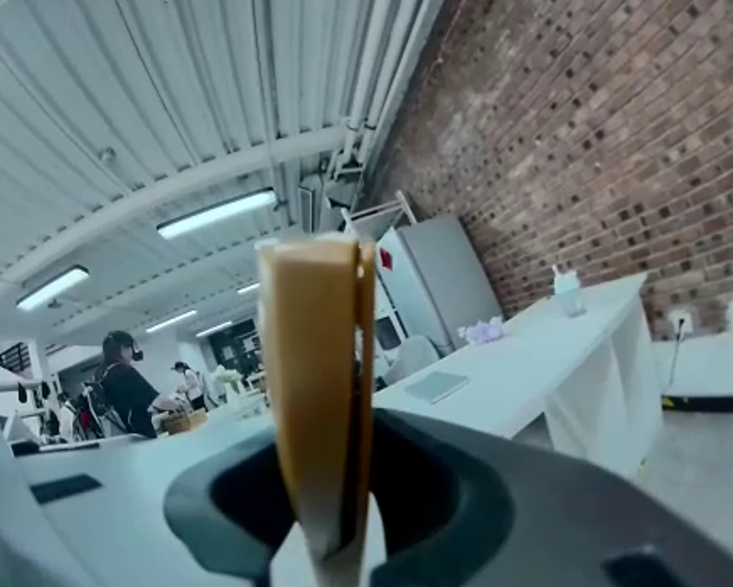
### The surface at 226,306 and the surface at 420,174: which is further from the camera?
(1) the surface at 226,306
(2) the surface at 420,174
(1)

### Which one's nearer, the surface at 203,184 or the surface at 154,90?
(1) the surface at 203,184
(2) the surface at 154,90
(2)

### What is the distance between the camera and the surface at 449,83?
(1) 34 cm
(2) 137 cm
(3) 68 cm
(4) 276 cm
(2)

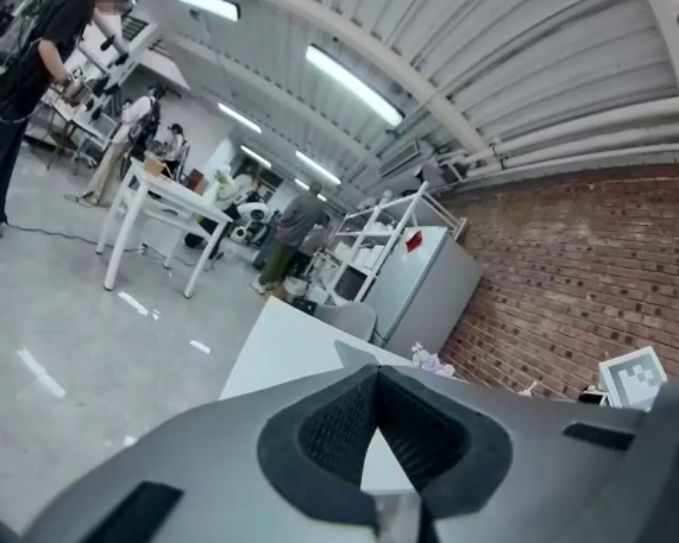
### The surface at 495,165 and the surface at 344,277: which is further from the camera?
(1) the surface at 344,277
(2) the surface at 495,165
(1)

### Which one's nearer, the surface at 347,144 or the surface at 354,158?
(1) the surface at 347,144
(2) the surface at 354,158
(1)

### What is the distance between the camera and the surface at 398,264?
(1) 395 cm
(2) 158 cm
(3) 250 cm
(2)

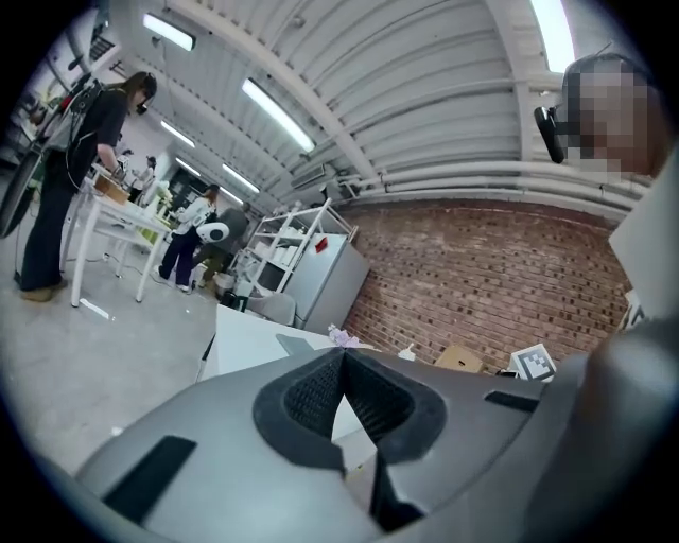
### Which one's nearer, the surface at 388,165 or the surface at 484,235?
(1) the surface at 484,235
(2) the surface at 388,165
(1)

### What is the distance between the camera and the surface at 313,242?
(1) 176 cm
(2) 81 cm
(3) 119 cm
(1)

